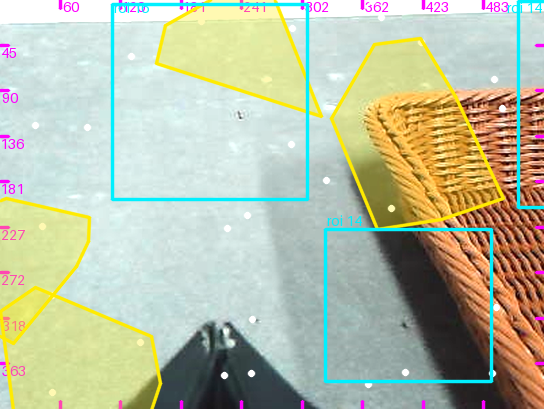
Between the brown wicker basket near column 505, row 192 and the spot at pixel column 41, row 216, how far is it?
Looks like 29.1 cm.
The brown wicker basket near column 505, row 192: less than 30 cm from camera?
no
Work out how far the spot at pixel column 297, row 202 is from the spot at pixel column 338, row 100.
About 17.0 cm, straight-line.
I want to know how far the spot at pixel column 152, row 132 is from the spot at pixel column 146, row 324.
The distance is about 22.1 cm.
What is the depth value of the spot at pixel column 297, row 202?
Looks like 40.2 cm.
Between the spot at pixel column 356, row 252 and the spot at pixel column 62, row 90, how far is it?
They're about 33.7 cm apart.
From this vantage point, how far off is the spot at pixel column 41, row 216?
Roughly 37.8 cm.
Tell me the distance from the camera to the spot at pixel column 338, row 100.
Estimated at 54.1 cm.
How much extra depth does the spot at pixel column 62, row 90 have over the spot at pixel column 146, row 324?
by 25.2 cm
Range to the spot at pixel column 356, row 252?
Maybe 35.7 cm.
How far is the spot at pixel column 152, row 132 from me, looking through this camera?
Close to 48.5 cm.
